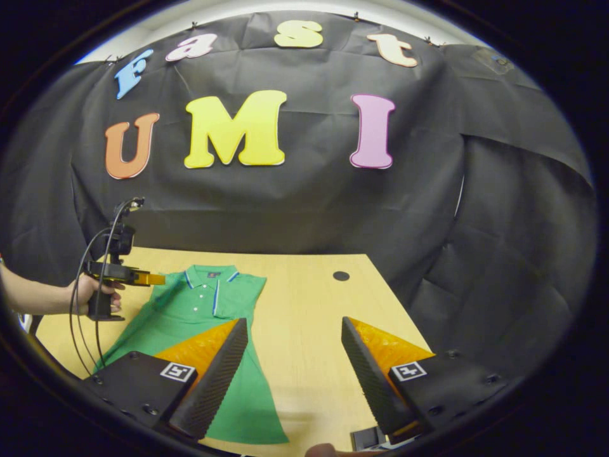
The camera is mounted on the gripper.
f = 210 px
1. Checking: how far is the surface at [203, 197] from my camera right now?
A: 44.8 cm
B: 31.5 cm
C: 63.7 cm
C
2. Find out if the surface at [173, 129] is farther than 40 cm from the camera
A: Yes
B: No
A
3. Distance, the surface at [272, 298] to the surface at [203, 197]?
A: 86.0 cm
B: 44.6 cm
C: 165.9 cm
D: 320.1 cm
B
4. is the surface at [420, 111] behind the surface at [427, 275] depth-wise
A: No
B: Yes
A
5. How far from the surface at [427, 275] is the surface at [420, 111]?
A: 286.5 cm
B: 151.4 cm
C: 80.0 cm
C
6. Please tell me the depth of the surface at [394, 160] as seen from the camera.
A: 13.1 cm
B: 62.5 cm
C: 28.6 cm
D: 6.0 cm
B
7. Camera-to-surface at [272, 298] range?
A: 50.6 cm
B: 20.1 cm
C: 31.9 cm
A
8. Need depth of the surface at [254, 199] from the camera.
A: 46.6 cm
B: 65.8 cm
B
